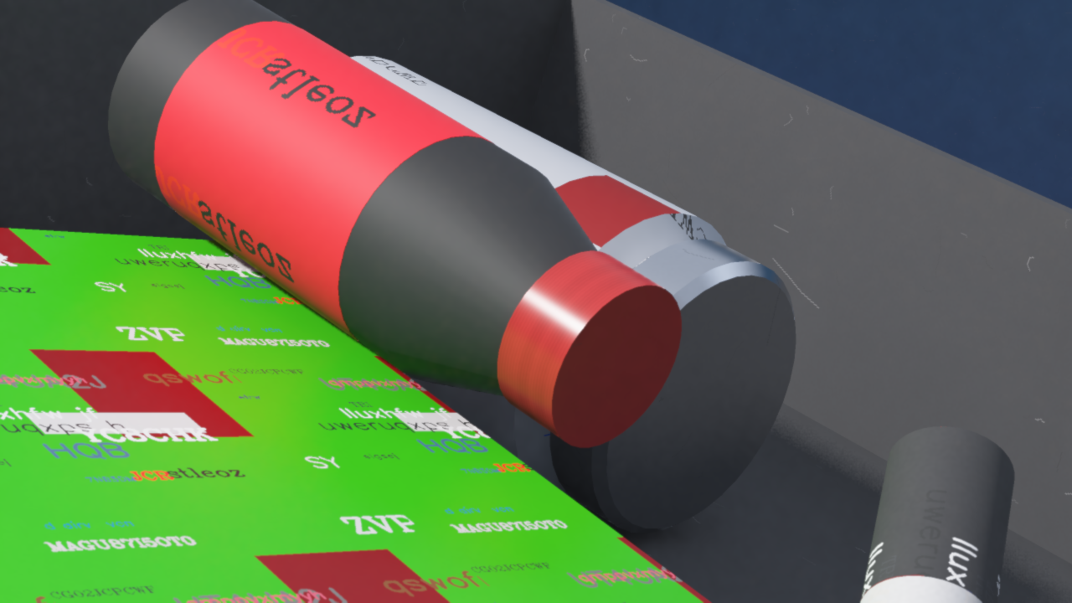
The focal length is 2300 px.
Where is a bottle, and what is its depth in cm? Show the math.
Location: (389, 219)
Opposite edges: (329, 320), (460, 123)
Size in the image = sqrt((460 - 329)**2 + (320 - 123)**2) = 237 px
Physical size ~ 4.1 cm
Depth = focal length * physical size / size in the image = 2300 * 4.1 / 237 = 39.8 cm
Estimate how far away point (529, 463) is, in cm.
43.9
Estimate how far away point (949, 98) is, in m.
4.090
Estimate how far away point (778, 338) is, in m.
0.449
